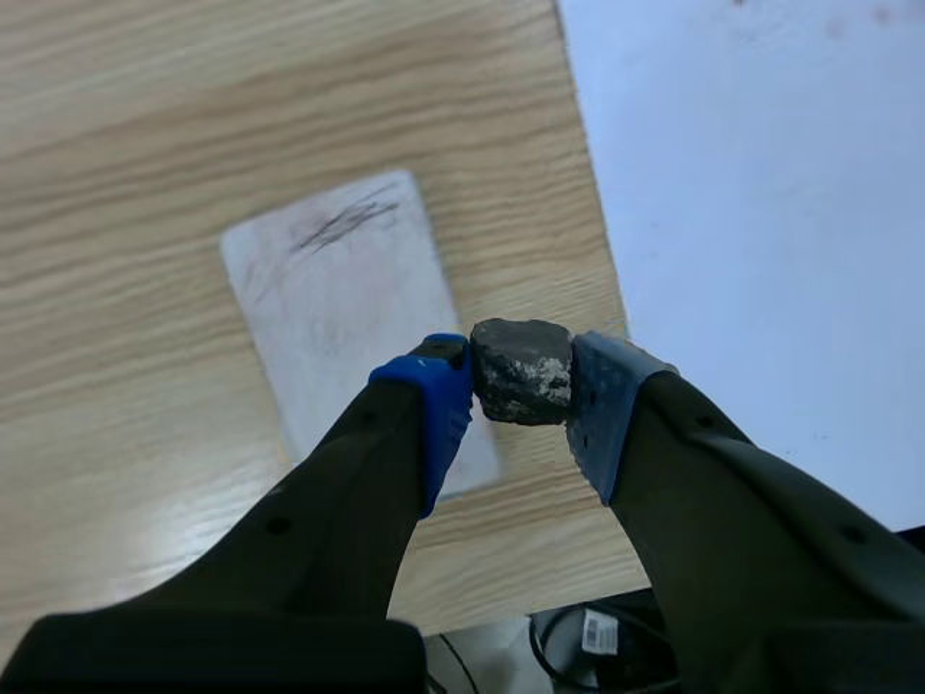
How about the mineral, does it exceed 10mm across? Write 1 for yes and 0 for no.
1
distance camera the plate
171mm
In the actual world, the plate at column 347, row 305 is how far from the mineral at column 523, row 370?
67mm
